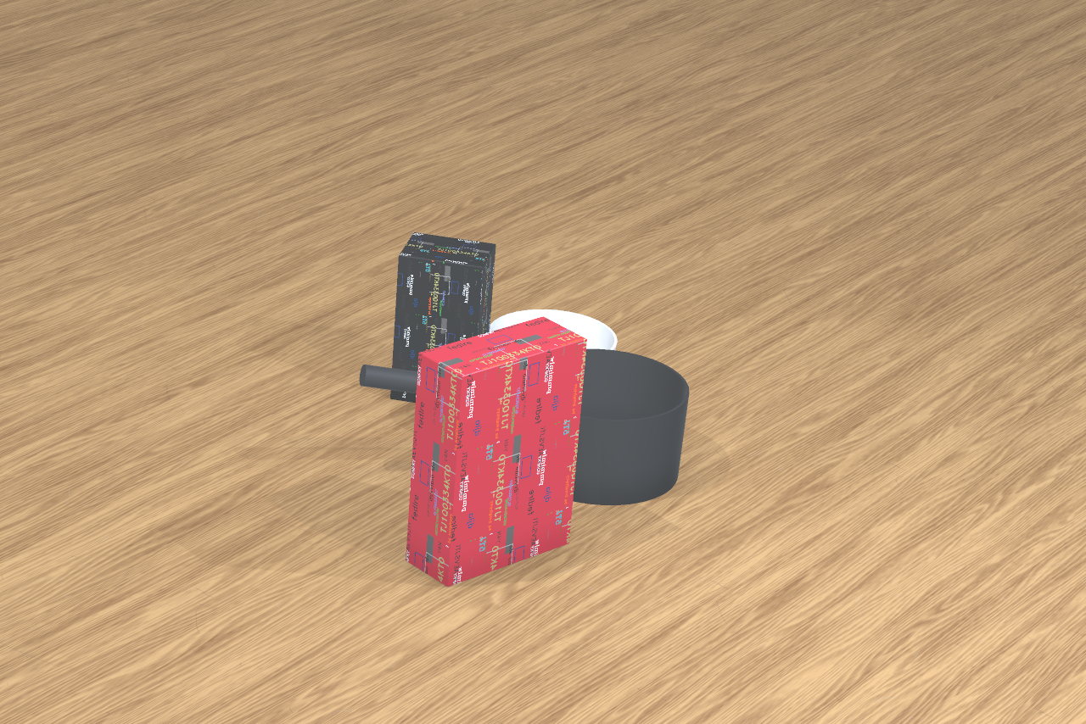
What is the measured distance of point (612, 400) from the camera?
3.138 metres

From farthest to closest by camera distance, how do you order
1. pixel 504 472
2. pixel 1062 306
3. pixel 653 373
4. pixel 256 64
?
1. pixel 256 64
2. pixel 1062 306
3. pixel 653 373
4. pixel 504 472

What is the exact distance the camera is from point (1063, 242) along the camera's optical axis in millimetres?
3750

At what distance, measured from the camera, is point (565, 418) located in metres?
2.857

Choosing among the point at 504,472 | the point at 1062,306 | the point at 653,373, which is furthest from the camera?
the point at 1062,306

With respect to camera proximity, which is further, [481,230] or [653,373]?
[481,230]

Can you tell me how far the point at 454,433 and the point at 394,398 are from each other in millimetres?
432

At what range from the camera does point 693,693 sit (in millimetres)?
2687

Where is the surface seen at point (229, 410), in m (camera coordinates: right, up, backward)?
(-0.326, -0.051, -3.140)

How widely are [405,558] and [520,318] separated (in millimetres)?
504

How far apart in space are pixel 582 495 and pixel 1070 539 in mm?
490

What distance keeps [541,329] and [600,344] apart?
44.5cm

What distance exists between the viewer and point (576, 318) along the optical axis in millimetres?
3308

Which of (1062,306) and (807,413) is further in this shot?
(1062,306)

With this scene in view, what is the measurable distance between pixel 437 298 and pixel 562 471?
1.089 ft

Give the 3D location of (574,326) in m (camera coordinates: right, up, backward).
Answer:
(0.035, 0.039, -3.310)

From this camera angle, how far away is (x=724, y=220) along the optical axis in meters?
3.731

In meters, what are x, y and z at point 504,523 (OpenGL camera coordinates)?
(-0.036, -0.153, -2.852)

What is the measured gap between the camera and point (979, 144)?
405.2 cm

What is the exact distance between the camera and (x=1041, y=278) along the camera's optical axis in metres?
3.636

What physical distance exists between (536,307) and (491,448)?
65.9 cm

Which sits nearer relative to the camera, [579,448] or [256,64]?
[579,448]

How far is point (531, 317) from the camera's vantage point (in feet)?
10.856
